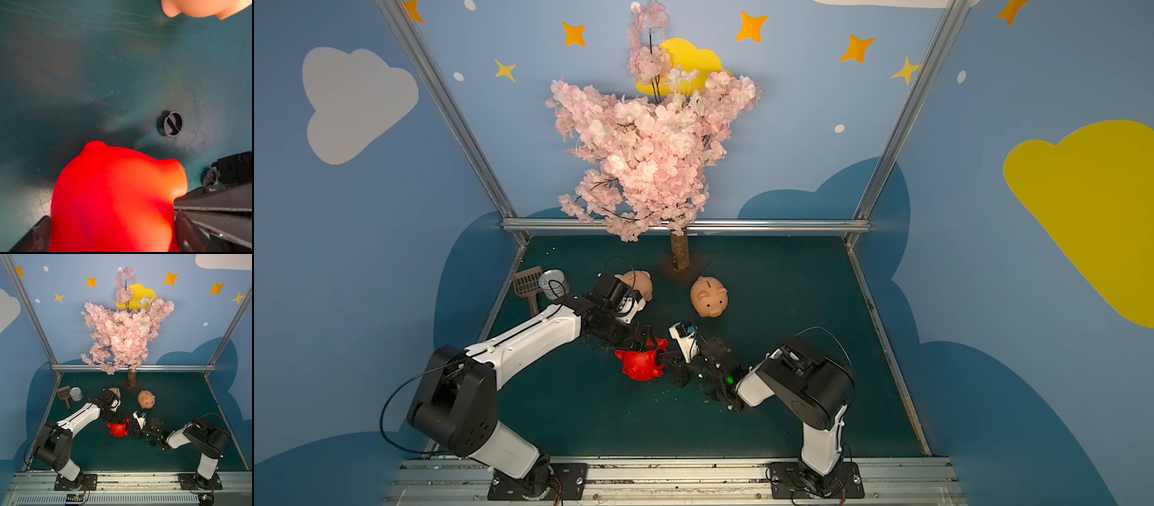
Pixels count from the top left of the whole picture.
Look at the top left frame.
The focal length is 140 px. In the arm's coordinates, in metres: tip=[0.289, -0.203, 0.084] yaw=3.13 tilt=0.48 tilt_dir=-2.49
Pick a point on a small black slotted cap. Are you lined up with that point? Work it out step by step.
Small black slotted cap: pixel (172, 123)
Where the gripper would land: (112, 209)
Gap right in the image: about 0.117 m
Gap up in the image: about 0.039 m
Image right, in the arm's axes = (cos(yaw), sin(yaw)) = (cos(3.13), sin(3.13)) = (-1.000, 0.012)
Image up, in the arm's axes = (-sin(yaw), cos(yaw)) = (-0.012, -1.000)
Move = gap right * image right + gap up * image up = 0.117 * (-1.000, 0.012) + 0.039 * (-0.012, -1.000) = (-0.117, -0.038) m
New position = tip + move = (0.289, -0.203) + (-0.117, -0.038) = (0.172, -0.241) m
Distance to move = sqrt((-0.117)^2 + (-0.038)^2) = 0.123 m
Lined up (within 0.02 m)? 0.123 >= 0.02, so no
